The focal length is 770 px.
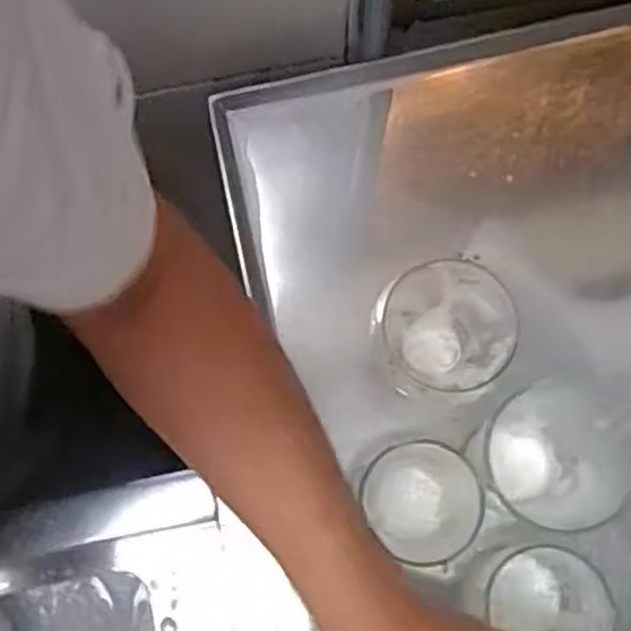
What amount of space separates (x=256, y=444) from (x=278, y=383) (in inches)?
1.42

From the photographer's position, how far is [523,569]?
0.547 meters

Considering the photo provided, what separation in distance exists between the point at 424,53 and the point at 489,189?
12.6cm

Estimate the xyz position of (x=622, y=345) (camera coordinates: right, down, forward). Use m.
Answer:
(0.232, 0.023, 0.585)

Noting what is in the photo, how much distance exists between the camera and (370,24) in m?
0.645

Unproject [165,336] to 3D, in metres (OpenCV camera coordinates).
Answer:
(-0.079, 0.011, 0.404)

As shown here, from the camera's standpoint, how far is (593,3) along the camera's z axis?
65.2 cm

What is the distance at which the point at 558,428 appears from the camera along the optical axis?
0.555 meters

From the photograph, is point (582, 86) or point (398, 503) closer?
point (398, 503)

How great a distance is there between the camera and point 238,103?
643 mm

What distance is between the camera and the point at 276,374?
0.419 meters

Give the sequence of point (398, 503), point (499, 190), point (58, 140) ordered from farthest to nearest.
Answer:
point (499, 190) → point (398, 503) → point (58, 140)

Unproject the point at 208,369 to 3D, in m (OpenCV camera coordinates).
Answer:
(-0.057, 0.029, 0.408)

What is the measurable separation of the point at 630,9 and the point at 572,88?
8.2 centimetres

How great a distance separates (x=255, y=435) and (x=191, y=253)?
0.340 feet

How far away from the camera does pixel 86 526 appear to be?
552 mm

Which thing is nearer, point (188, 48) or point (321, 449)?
point (321, 449)

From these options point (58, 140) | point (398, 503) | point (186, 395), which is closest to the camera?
point (58, 140)

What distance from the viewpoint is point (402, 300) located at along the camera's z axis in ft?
1.793

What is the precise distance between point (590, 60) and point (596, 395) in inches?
11.61

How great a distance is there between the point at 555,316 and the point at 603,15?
270mm

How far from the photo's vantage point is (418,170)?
65.5cm
